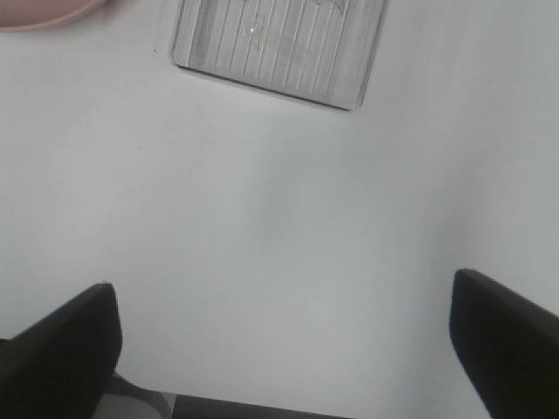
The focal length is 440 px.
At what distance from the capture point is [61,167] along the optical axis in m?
0.327

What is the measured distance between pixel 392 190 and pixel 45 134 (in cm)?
27.1

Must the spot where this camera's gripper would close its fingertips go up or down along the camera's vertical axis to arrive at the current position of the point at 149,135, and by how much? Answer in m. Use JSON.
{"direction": "up", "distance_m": 0.075}

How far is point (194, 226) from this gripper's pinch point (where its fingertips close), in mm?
234

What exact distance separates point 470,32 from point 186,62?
227 mm

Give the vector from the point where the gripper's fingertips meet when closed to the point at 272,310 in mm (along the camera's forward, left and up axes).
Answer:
(240, 7, -65)

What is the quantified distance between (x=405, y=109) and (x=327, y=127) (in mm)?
66

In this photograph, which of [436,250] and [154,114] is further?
[436,250]

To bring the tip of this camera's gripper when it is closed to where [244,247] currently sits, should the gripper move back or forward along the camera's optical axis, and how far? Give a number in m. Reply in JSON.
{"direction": "forward", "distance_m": 0.231}

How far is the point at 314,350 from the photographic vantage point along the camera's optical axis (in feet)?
1.211

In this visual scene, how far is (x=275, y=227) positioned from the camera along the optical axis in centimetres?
35.3

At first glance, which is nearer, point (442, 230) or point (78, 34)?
point (78, 34)

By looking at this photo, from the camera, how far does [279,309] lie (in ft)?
1.185

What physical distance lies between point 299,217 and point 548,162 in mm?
219

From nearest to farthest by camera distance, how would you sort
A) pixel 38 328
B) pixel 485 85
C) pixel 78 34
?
1. pixel 38 328
2. pixel 78 34
3. pixel 485 85

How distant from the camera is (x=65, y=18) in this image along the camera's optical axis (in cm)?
29.1

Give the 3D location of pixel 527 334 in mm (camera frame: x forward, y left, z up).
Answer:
(89, -50, -28)

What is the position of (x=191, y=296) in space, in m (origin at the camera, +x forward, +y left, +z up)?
(0.351, 0.071, -0.082)

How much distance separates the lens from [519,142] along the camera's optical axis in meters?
0.372

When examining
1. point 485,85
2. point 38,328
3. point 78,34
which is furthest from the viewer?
point 485,85

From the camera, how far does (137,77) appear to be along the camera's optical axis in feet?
1.072

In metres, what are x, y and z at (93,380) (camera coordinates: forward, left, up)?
(0.104, 0.044, -0.044)

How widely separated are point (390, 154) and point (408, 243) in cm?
7.6

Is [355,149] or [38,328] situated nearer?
[38,328]

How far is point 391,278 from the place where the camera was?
14.59 inches

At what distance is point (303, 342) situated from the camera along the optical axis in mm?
367

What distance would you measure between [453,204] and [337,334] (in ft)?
0.483
